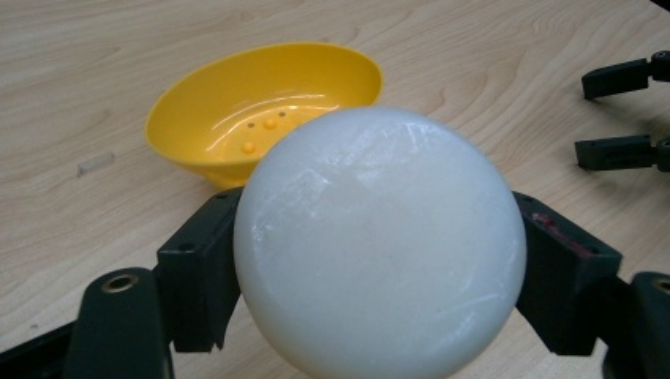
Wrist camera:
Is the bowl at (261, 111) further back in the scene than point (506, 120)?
no
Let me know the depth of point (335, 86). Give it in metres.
about 0.211 m
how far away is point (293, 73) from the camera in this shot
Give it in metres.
about 0.208 m
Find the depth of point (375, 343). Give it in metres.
about 0.060 m
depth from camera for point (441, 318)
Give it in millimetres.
about 62 mm
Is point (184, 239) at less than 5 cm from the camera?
no
